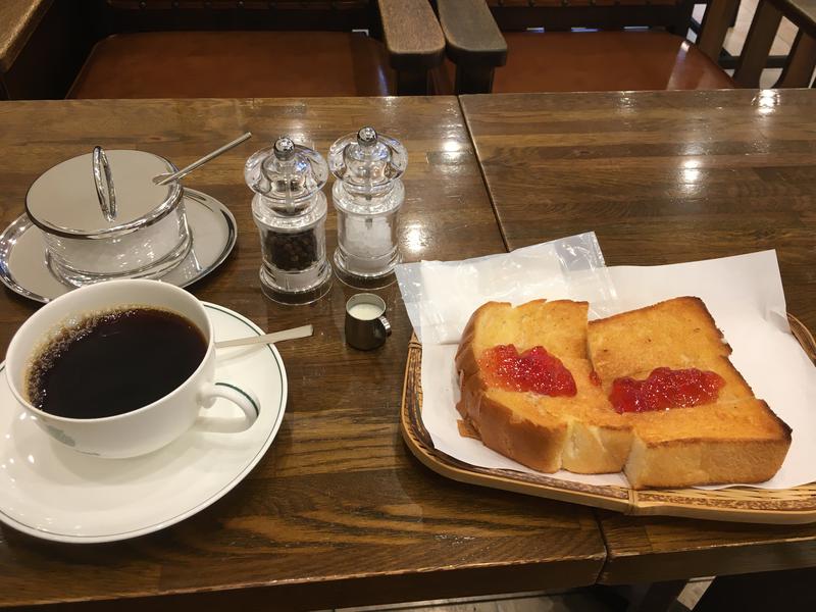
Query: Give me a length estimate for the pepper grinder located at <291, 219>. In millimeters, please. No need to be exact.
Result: about 97 millimetres
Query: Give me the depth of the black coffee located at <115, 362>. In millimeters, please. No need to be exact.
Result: about 536 millimetres
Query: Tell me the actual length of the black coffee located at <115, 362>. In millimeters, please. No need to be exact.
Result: about 92 millimetres
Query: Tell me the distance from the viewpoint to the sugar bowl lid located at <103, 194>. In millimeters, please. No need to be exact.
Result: about 604 millimetres
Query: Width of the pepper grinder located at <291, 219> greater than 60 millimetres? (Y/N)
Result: N
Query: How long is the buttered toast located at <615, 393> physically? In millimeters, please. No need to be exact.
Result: about 180 millimetres
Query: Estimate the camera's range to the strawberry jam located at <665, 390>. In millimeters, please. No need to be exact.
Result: about 563 millimetres
